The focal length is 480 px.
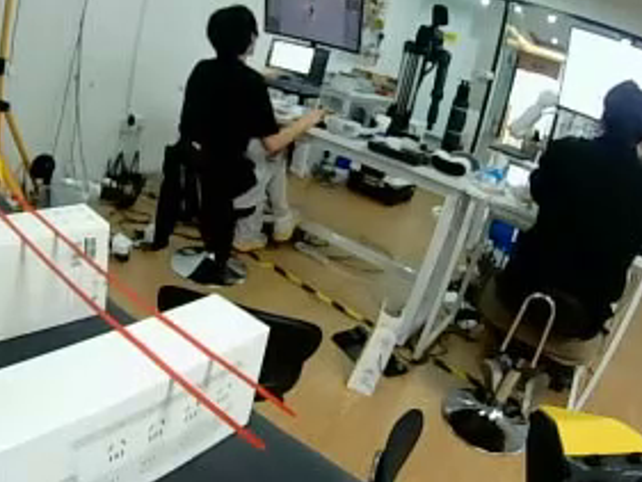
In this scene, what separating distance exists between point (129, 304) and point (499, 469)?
1.51 metres

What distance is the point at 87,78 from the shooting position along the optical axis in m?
2.47

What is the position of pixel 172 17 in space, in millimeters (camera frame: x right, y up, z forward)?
(-943, 1460, 2791)

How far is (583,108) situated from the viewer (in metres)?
1.75

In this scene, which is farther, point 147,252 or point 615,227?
point 147,252

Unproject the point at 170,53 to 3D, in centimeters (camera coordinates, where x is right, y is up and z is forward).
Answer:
(-98.4, 124.5, 291.7)

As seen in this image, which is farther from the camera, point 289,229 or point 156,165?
point 156,165

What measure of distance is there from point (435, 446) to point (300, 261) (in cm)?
131.0

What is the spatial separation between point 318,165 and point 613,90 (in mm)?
3308

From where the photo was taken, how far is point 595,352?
4.405 feet

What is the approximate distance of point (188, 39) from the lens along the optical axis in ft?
9.81

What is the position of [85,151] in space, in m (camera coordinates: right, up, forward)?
(-1.441, 0.541, 2.678)

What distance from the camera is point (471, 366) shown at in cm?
203.2

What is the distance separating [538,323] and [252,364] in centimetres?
119.5

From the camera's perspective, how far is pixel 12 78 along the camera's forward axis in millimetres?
2054

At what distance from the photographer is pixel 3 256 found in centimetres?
36.9

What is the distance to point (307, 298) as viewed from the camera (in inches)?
88.27

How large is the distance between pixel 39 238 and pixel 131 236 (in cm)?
198.7

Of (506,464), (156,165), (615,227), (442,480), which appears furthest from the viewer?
(156,165)

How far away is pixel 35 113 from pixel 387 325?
85.02 inches

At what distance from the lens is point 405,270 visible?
8.239 ft

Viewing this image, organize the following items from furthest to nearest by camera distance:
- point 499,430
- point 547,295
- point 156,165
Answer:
point 156,165
point 499,430
point 547,295

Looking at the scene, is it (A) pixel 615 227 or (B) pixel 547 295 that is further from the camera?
(B) pixel 547 295
